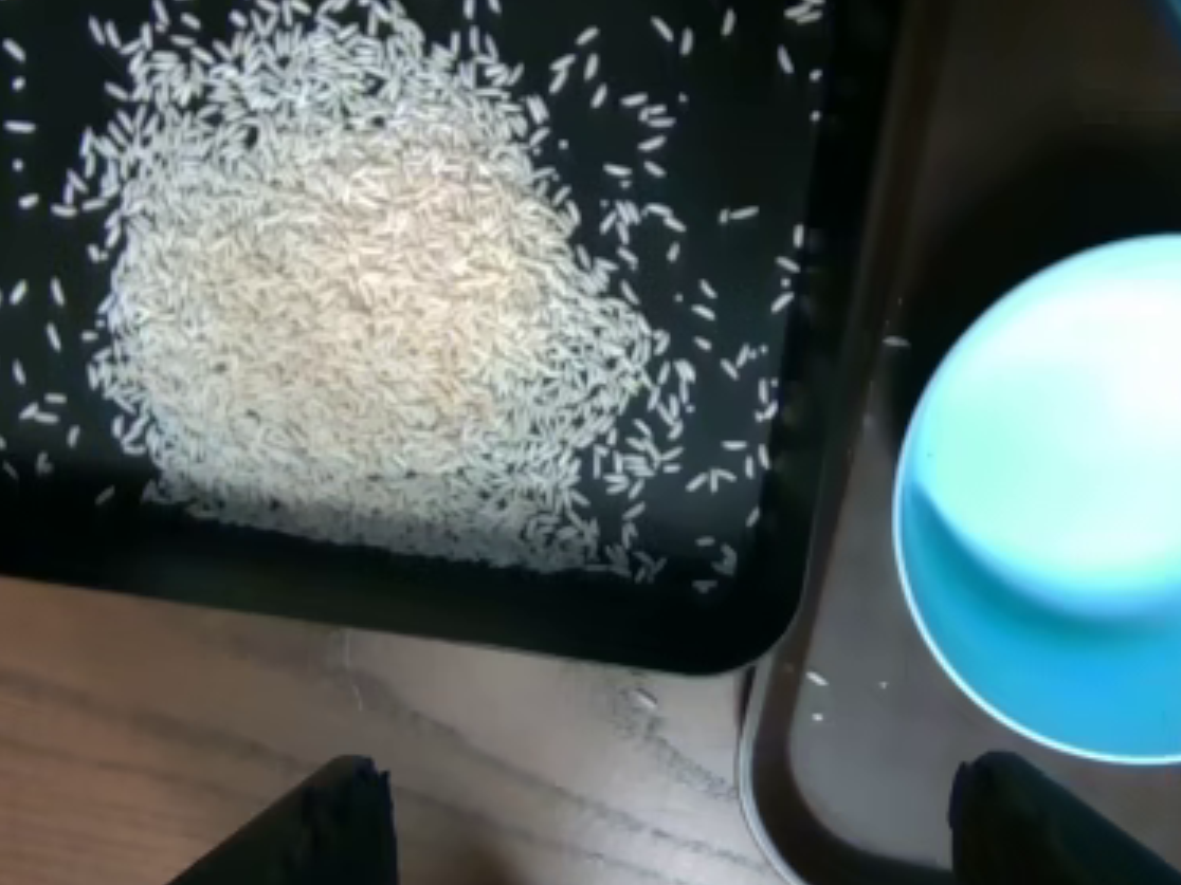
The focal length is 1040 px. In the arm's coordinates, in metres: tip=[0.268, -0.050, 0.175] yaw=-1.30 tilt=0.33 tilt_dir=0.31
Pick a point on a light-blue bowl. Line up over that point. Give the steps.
Light-blue bowl: at (1160, 512)
Going straight down, the gripper lands at: (669, 483)
Offset right in the picture ≈ 0.130 m
Offset up in the picture ≈ -0.006 m
Picture right, in the arm's axes = (cos(yaw), sin(yaw)) = (cos(-1.30), sin(-1.30)) = (0.267, -0.964)
Picture up, in the arm's axes = (-sin(yaw), cos(yaw)) = (0.964, 0.267)
Move = offset right · picture right + offset up · picture up = 0.130 · (0.267, -0.964) + (-0.006) · (0.964, 0.267) = (0.029, -0.127) m
Goal = tip + move = (0.268, -0.050) + (0.029, -0.127) = (0.297, -0.177) m
Length of the move = √(0.029² + (-0.127)²) = 0.130 m
Already lined up (within 0.02 m)? 0.130 ≥ 0.02, so no
